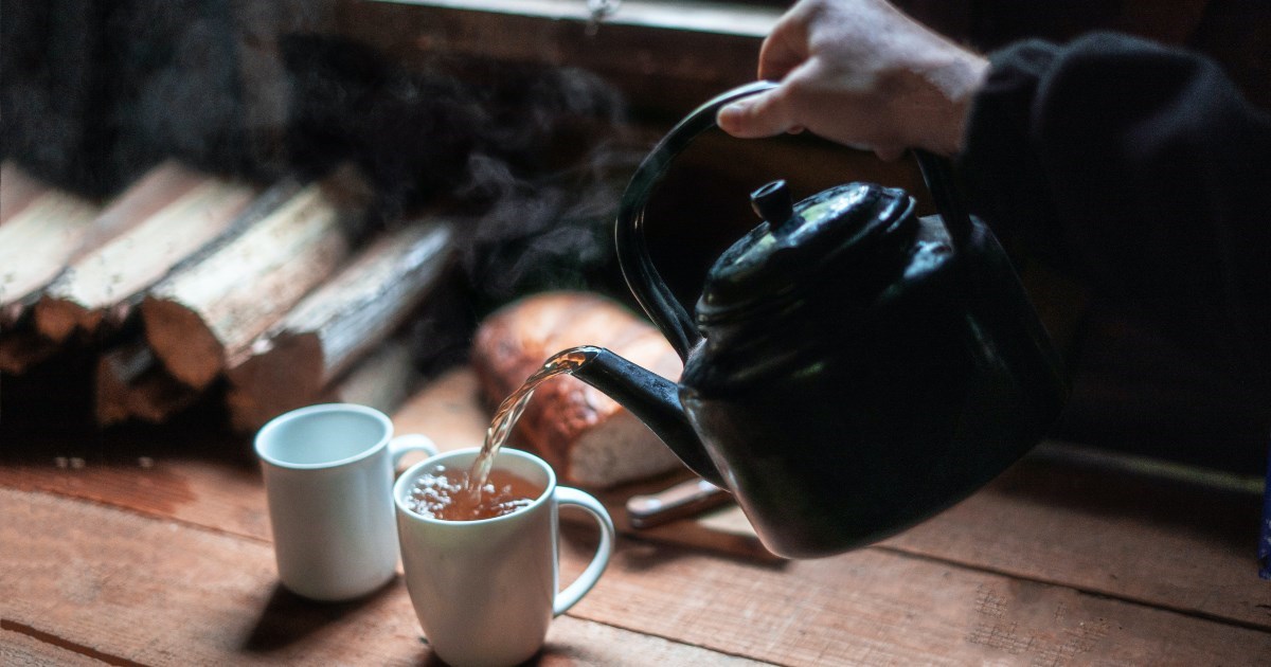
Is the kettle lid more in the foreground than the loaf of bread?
Yes
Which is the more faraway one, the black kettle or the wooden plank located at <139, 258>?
wooden plank
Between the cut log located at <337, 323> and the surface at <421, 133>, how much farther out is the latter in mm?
199
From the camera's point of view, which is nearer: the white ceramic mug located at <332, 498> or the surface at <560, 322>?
white ceramic mug located at <332, 498>
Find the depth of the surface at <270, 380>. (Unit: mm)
1146
